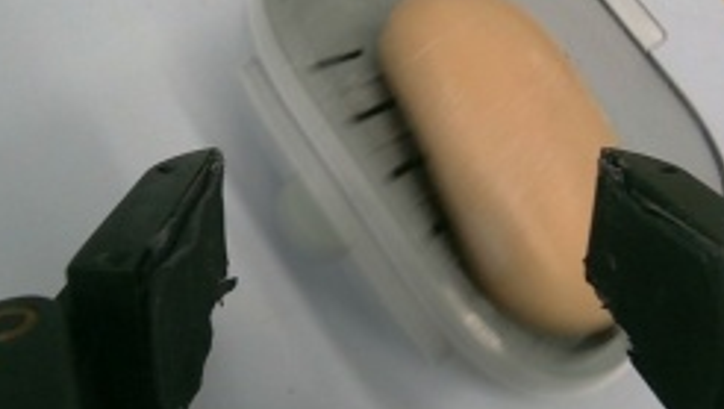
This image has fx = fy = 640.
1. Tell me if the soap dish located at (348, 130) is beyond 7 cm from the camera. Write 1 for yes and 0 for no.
1
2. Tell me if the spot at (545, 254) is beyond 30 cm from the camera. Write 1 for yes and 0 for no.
0
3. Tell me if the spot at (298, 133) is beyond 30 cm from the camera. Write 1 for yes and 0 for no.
0
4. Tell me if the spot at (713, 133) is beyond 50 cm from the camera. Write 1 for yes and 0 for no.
0
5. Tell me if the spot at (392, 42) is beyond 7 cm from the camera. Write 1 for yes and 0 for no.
1
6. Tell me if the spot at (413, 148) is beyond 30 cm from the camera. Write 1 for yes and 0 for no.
0
